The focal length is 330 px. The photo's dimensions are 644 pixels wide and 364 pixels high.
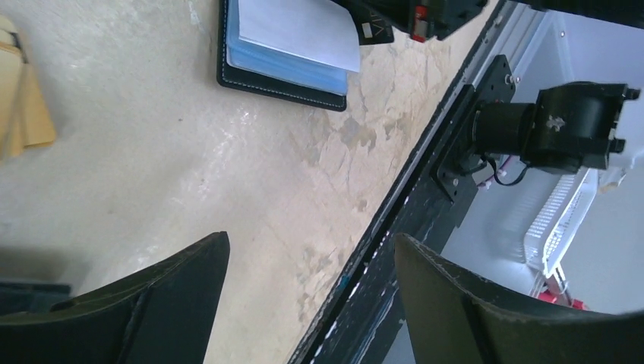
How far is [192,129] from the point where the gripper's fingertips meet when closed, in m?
0.119

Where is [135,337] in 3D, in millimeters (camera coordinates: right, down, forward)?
(-44, 35, 73)

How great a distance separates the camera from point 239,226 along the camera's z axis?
24.7 centimetres

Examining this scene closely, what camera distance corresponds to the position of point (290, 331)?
30.0 cm

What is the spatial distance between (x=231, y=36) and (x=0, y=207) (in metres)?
0.148

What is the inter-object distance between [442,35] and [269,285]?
22.4cm

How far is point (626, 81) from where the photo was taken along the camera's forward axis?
56.5 centimetres

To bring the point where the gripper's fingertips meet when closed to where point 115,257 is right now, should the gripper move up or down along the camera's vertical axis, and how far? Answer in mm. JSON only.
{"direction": "down", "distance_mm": 20}

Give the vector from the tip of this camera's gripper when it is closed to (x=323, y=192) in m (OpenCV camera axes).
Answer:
(0.004, -0.018, 0.144)

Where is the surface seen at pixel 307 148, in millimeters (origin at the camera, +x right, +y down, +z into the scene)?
(-16, -31, 273)

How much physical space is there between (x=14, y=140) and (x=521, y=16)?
56.2 cm

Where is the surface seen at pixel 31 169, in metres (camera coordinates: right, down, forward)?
(-0.152, -0.008, 0.166)

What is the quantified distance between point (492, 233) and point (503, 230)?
1.62 inches

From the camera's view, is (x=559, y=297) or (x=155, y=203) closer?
(x=155, y=203)

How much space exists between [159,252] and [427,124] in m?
0.295

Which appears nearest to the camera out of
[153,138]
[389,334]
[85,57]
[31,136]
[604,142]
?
[31,136]

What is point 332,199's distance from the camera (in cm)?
30.2

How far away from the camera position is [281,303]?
0.288m

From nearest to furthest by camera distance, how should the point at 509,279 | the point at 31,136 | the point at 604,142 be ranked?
the point at 31,136 < the point at 604,142 < the point at 509,279

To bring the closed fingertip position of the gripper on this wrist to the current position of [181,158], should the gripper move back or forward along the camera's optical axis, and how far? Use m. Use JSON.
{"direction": "forward", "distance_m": 0.063}

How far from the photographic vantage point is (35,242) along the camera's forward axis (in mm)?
172

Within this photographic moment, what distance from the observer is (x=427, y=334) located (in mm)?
98

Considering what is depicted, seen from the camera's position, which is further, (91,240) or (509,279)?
(509,279)

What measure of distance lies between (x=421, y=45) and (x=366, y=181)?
15.4 centimetres

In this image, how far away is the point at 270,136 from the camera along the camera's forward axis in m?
0.249

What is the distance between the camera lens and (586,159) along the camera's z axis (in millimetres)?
308
